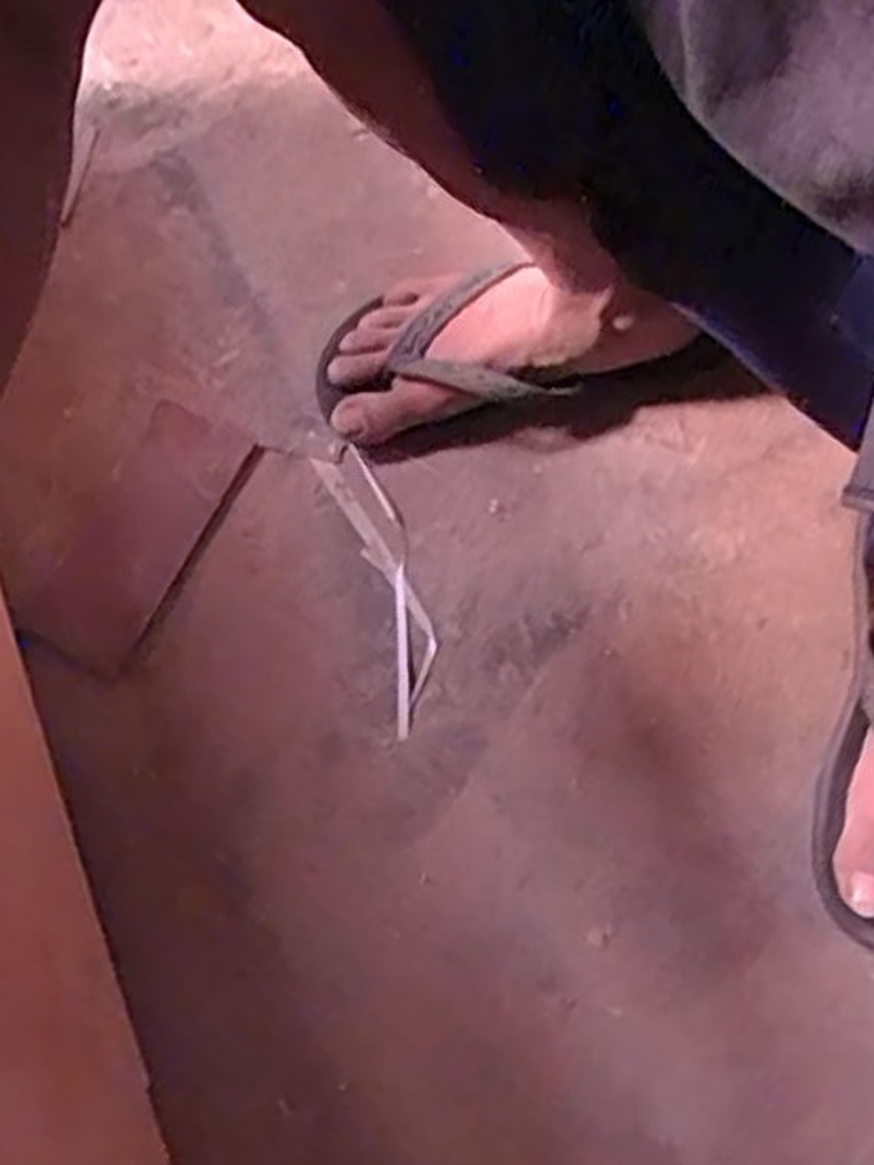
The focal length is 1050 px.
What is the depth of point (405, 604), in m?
0.662
